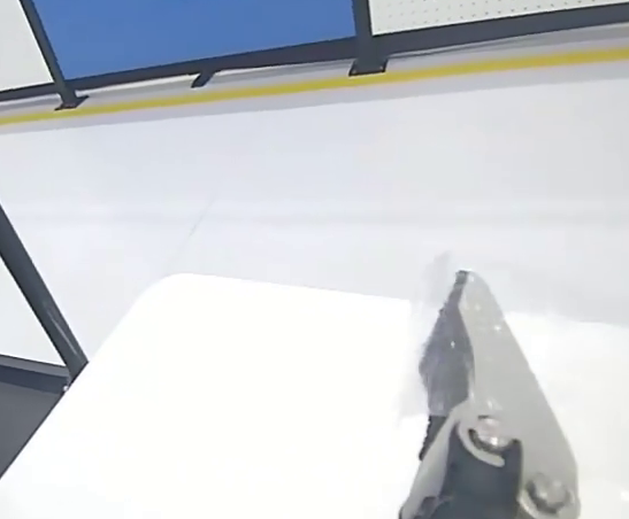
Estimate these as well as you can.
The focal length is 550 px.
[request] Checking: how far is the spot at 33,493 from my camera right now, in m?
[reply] About 0.283 meters.
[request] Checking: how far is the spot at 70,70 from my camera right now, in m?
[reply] About 2.384 meters.
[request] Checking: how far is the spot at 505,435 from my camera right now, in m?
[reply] About 0.096 meters.
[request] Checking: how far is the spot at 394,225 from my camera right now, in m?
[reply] About 1.436 meters.
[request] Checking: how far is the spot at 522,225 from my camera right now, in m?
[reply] About 1.374 meters.
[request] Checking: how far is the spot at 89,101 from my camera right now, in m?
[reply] About 2.512 meters.
